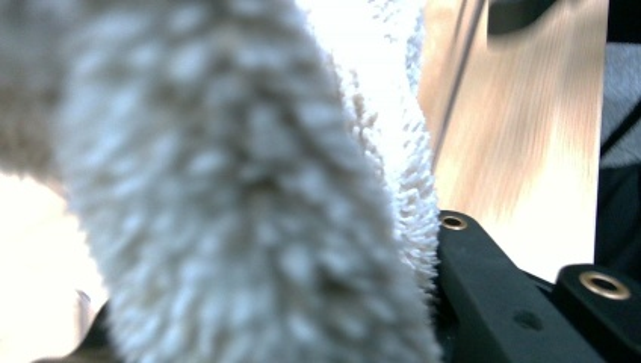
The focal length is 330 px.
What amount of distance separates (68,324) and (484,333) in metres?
0.190

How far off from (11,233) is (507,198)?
0.286m

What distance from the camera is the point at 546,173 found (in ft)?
0.601

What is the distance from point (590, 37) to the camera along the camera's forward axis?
25.0 centimetres

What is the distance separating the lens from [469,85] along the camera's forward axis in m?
0.234

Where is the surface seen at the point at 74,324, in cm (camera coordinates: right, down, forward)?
(-12.1, 7.0, 16.0)

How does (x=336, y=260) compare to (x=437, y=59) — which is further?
(x=437, y=59)

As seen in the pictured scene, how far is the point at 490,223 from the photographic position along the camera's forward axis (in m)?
0.168

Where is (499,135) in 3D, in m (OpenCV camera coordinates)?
(0.111, -0.029, 0.203)

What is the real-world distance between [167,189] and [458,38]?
284 mm

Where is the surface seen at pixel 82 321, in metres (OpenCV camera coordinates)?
(-0.117, 0.069, 0.160)

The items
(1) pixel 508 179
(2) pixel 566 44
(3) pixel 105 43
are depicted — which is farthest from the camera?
(2) pixel 566 44

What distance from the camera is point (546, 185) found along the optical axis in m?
0.178

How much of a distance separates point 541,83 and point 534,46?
0.047 meters

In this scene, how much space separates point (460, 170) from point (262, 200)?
6.43 inches

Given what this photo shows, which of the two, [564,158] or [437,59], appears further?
[437,59]

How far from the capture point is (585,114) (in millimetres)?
206

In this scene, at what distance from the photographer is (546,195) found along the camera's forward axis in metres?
0.175

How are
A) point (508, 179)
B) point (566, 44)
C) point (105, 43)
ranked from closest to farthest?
point (105, 43) → point (508, 179) → point (566, 44)

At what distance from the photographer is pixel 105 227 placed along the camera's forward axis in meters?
0.052

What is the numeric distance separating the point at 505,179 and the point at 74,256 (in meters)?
0.245

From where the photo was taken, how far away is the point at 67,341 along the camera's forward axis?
0.156 m

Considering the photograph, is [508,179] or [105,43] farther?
[508,179]
